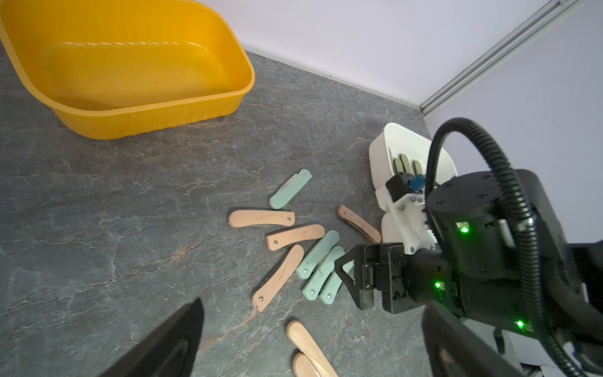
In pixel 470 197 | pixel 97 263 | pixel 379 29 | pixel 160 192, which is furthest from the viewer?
pixel 379 29

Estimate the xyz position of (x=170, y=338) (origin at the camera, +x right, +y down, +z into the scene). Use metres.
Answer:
(-0.044, 0.047, 0.076)

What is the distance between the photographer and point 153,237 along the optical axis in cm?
26.6

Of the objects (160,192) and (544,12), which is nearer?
(160,192)

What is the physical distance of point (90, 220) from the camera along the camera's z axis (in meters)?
0.245

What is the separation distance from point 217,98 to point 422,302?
32.5 centimetres

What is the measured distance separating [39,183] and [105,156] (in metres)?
0.061

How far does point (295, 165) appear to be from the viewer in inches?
15.90

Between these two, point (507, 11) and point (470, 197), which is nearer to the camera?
point (470, 197)

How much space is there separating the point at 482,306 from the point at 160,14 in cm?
49.2

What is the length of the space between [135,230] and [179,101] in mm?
150

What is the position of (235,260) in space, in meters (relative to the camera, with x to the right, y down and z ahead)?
(-0.087, 0.088, 0.299)

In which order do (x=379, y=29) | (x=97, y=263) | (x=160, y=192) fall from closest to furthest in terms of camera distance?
(x=97, y=263) → (x=160, y=192) → (x=379, y=29)

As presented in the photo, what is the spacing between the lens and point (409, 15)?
492 millimetres

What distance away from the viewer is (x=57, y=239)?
0.749 feet

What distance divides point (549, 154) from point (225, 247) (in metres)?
0.749

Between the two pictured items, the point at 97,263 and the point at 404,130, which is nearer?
the point at 97,263

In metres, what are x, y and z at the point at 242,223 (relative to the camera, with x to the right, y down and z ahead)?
(-0.081, 0.044, 0.312)

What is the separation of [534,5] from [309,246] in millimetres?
746

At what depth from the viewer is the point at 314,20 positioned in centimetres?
46.5

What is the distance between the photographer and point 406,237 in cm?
23.4

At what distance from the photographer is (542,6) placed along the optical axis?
0.523 metres

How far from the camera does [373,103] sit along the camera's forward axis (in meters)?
0.613
